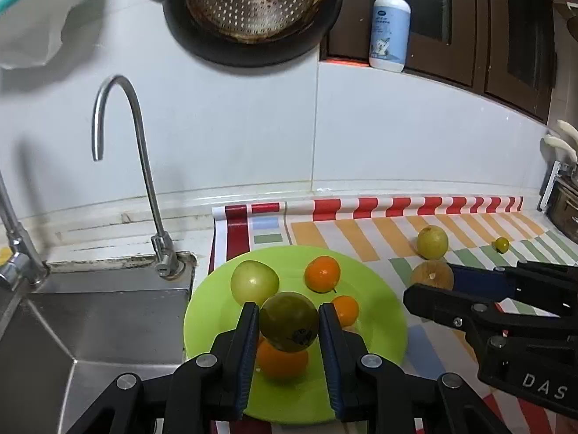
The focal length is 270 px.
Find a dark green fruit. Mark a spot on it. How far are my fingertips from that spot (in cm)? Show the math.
Where the fingertips would meet: at (287, 312), depth ≈ 13.1 cm
Dark green fruit: at (287, 315), depth ≈ 11.4 cm
Forward = object depth - fingertip depth = 11.4 - 13.1 = -1.7 cm
Right of the fingertips ≈ 0.0 cm
Down from the fingertips ≈ -0.3 cm
Total distance = sqrt(forward^2 + right^2 + down^2) = sqrt((-1.7)^2 + 0.0^2 + (-0.3)^2) = 1.7 cm
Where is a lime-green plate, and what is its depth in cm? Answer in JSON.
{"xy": [212, 312], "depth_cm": 26.2}
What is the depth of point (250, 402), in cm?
18.3
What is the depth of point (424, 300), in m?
0.13
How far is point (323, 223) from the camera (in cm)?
43.1
